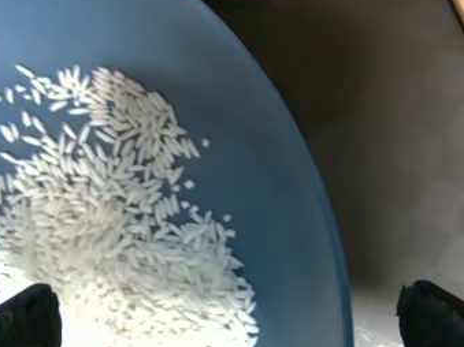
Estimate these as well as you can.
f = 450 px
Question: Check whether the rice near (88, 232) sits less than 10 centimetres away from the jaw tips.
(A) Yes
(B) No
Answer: (A) Yes

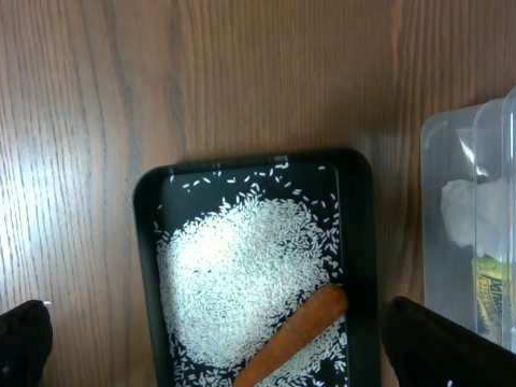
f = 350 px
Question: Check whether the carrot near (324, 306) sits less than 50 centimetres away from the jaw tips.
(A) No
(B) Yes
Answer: (B) Yes

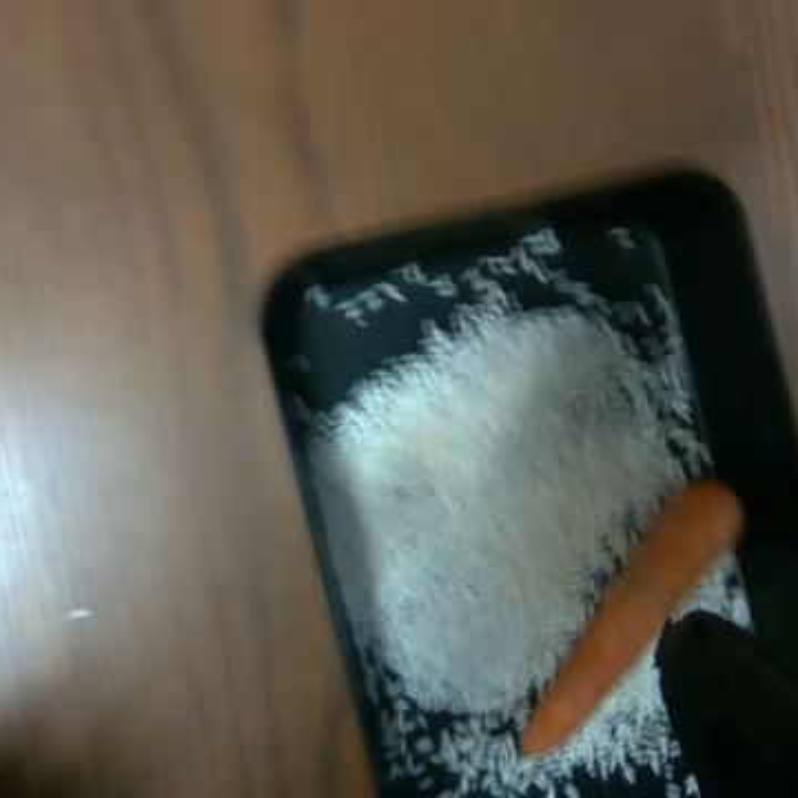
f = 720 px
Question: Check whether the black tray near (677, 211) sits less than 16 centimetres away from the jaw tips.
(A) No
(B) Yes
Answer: (A) No

